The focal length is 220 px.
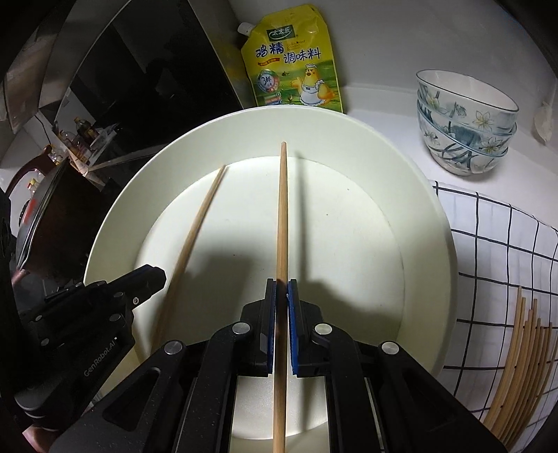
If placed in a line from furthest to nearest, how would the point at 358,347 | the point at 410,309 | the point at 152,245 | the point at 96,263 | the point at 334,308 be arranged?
the point at 152,245, the point at 96,263, the point at 334,308, the point at 410,309, the point at 358,347

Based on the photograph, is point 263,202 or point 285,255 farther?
point 263,202

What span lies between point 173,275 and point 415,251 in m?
0.198

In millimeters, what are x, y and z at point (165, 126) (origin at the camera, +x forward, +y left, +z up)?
(321, 216, 208)

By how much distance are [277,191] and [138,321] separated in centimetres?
19.0

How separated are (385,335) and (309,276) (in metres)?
0.069

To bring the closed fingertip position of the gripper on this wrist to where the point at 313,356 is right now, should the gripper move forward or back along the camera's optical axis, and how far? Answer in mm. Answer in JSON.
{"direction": "back", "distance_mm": 61}

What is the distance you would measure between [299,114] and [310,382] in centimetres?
20.5

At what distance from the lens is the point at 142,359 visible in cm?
14.8

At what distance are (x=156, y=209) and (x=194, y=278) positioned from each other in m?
0.108

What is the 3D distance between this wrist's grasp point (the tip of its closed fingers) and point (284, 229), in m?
0.047

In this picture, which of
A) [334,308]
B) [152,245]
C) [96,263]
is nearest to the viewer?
[334,308]

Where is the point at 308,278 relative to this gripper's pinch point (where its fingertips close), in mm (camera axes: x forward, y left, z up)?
(20, -19, 8)

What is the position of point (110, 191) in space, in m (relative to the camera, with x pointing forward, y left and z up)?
(0.277, 0.291, 0.079)

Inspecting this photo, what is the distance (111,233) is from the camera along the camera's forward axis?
177mm

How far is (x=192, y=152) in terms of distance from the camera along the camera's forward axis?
8.13 inches

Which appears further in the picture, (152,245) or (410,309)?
(152,245)

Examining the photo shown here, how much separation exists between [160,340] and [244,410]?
9.6cm

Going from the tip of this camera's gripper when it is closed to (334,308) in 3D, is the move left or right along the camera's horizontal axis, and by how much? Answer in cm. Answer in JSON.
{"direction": "right", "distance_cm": 3.5}

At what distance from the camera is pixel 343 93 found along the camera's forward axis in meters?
0.247

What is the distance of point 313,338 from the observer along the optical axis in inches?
2.95

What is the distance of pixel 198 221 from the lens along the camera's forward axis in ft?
0.663

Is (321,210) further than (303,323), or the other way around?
(321,210)

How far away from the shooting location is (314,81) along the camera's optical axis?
0.225 m

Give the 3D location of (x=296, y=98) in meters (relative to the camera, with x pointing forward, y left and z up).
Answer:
(0.251, -0.023, 0.192)

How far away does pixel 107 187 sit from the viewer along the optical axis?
10.83 inches

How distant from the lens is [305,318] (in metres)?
0.088
